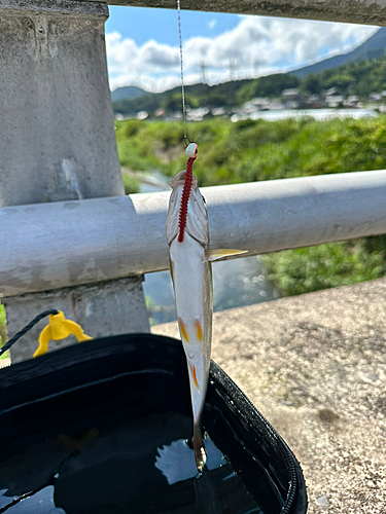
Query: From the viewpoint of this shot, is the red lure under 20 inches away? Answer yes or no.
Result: yes
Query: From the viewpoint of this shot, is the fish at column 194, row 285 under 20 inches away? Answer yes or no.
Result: yes
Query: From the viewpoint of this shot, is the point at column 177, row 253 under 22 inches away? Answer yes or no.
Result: yes
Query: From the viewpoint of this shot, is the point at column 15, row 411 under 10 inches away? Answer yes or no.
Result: no
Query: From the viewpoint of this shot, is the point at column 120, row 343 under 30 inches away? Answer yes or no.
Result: yes
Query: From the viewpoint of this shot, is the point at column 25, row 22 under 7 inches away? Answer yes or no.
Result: no
